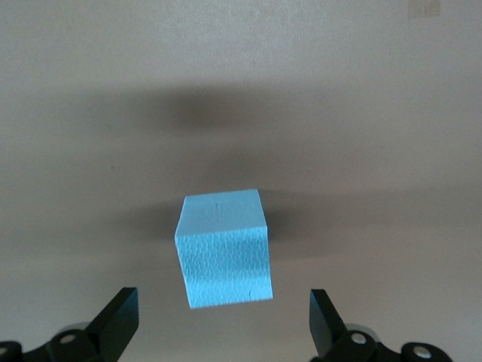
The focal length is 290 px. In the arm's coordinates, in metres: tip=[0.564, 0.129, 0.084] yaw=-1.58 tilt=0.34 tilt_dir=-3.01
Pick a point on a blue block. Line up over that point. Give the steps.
Blue block: pixel (221, 233)
Going straight down, the gripper lands at: (225, 259)
Error right in the picture ≈ -0.001 m
Error up in the picture ≈ 0.020 m
Picture right, in the arm's axes = (cos(yaw), sin(yaw)) = (cos(-1.58), sin(-1.58)) = (-0.009, -1.000)
Picture up, in the arm's axes = (-sin(yaw), cos(yaw)) = (1.000, -0.009)
Move = error right × picture right + error up × picture up = -0.001 × (-0.009, -1.000) + 0.020 × (1.000, -0.009) = (0.020, 0.001) m
New position = tip + move = (0.564, 0.129) + (0.020, 0.001) = (0.584, 0.130) m
Length of the move = √(0.020² + 0.001²) = 0.02002 m
Lined up to begin with (within 0.02 m)? 0.02002 ≥ 0.02, so no
